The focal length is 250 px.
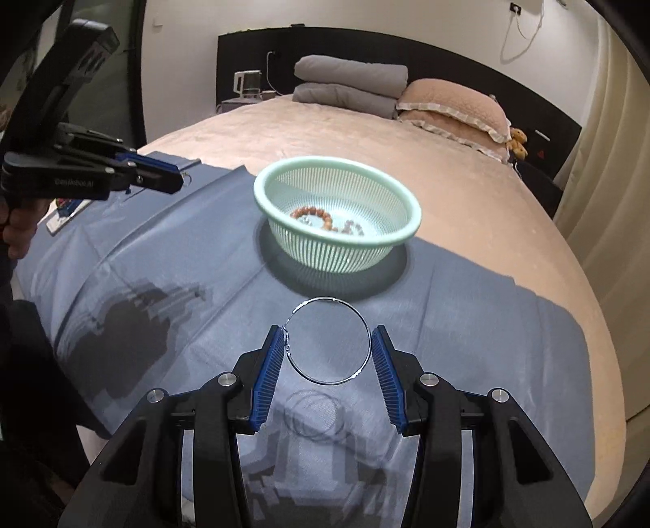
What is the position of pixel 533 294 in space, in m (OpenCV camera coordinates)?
(0.349, 0.040, 0.310)

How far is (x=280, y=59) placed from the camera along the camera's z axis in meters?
1.373

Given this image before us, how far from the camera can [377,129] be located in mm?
872

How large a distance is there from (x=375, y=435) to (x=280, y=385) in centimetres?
9.4

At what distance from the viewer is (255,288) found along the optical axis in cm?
26.9

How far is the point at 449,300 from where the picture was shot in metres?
0.290

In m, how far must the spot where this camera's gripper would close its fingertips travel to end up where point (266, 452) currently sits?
0.125

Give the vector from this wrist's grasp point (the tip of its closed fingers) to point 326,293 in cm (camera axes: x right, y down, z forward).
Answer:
(0.0, -1.0, 15.0)

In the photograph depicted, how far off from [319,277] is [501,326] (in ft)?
0.822

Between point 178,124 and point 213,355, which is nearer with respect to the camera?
point 213,355

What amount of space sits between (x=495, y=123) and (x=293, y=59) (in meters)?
1.448

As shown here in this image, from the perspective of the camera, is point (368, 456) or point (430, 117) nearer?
point (368, 456)

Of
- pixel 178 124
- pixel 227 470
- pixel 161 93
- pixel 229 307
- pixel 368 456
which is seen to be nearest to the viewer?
pixel 227 470

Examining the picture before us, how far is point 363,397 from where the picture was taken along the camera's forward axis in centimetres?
20.1

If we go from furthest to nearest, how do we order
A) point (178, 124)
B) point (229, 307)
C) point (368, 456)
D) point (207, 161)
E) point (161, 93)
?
point (178, 124)
point (161, 93)
point (207, 161)
point (229, 307)
point (368, 456)

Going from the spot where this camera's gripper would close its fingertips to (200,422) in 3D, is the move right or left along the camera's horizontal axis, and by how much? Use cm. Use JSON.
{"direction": "left", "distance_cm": 3.5}

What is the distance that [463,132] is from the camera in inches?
41.65

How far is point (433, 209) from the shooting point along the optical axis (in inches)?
17.63

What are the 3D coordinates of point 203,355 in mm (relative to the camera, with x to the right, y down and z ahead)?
(-114, 80, 206)

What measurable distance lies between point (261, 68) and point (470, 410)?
224.8cm

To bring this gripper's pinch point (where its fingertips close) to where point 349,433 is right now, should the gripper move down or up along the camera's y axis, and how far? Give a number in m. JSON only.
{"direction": "down", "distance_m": 0.100}

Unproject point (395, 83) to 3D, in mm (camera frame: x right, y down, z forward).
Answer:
(372, -993, 1019)

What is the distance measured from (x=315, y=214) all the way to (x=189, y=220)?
193 mm

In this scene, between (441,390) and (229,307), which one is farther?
(229,307)

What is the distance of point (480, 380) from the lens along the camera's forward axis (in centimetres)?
21.5

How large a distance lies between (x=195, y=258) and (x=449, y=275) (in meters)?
0.341

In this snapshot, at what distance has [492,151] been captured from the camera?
1.006 m
